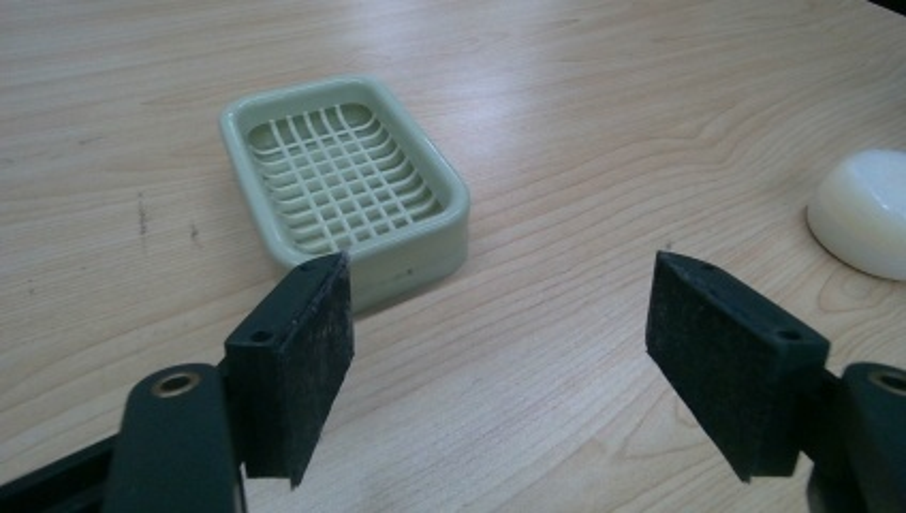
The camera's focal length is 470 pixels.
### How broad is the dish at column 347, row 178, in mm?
83 mm.

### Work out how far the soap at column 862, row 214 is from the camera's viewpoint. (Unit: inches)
8.4 in.

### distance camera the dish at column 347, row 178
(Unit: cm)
22.4 cm.

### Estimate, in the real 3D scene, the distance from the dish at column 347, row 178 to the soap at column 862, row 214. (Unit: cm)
24.1 cm.

